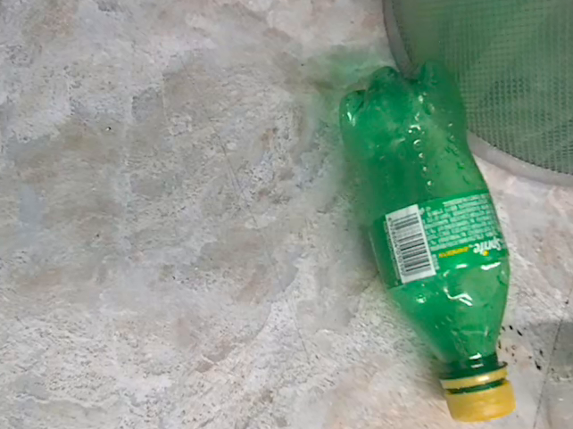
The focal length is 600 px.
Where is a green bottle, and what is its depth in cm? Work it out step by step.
Position in the image: (424, 199)
Endpoints: (377, 262), (498, 224)
Apparent size = sqrt((498 - 377)^2 + (262 - 224)^2) = 127 px
True size ≈ 5.7 cm
Distance from the camera = focal length * true size / apparent size = 600 * 5.7 / 127 = 26.9 cm
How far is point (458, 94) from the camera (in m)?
0.297
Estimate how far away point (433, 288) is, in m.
0.273
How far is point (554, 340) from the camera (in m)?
0.322
